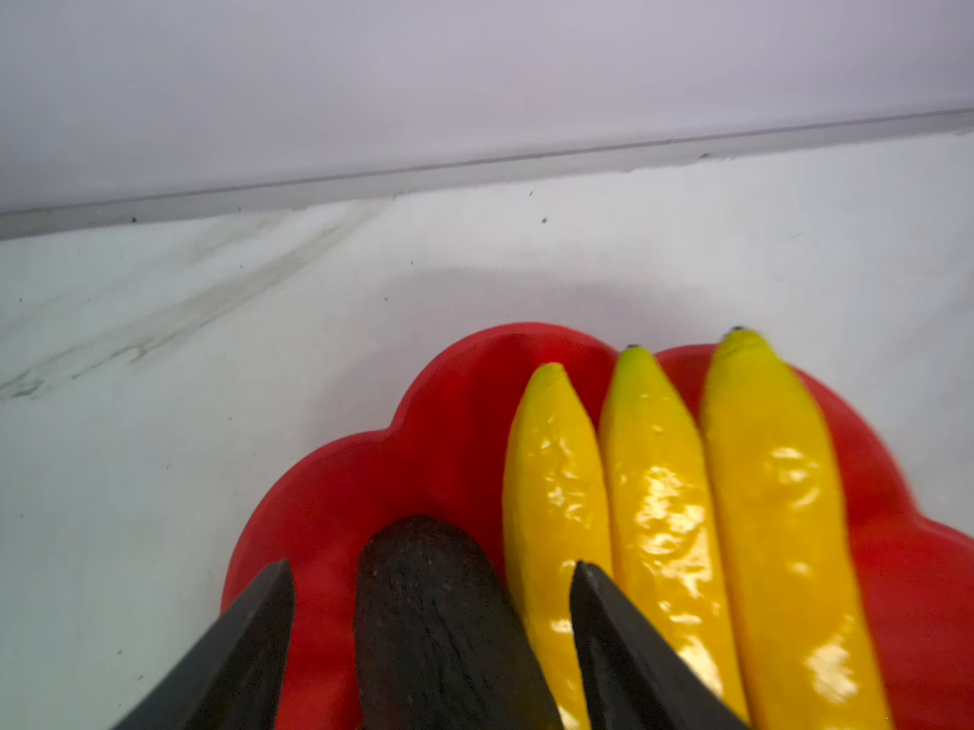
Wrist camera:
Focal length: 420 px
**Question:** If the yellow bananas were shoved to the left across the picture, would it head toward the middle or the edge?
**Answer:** The middle.

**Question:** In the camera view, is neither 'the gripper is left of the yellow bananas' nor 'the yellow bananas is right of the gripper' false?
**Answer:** Yes.

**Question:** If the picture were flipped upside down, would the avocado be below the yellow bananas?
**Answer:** No.

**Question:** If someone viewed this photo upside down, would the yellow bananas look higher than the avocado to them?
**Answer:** No.

